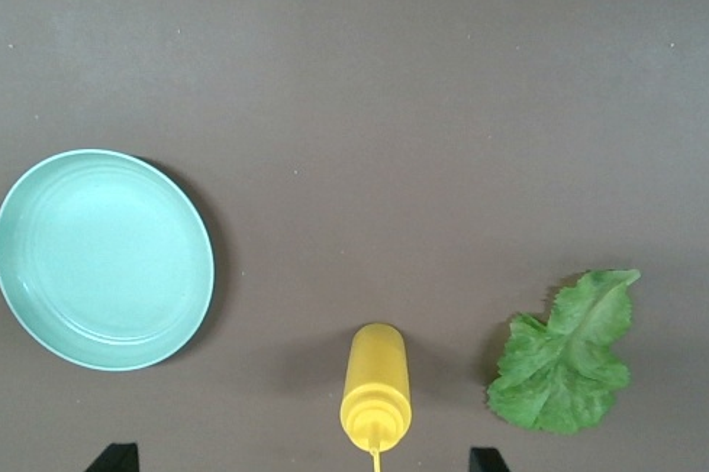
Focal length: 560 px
the green lettuce leaf is the destination; in depth from the camera, the yellow squeeze bottle goes farther
toward the mint green plate at (102, 245), the camera-relative depth direction for the yellow squeeze bottle: farther
best vertical move in the frame to get away from the mint green plate at (102, 245): down
Relative to the mint green plate at (102, 245), the green lettuce leaf is on the right in the image.
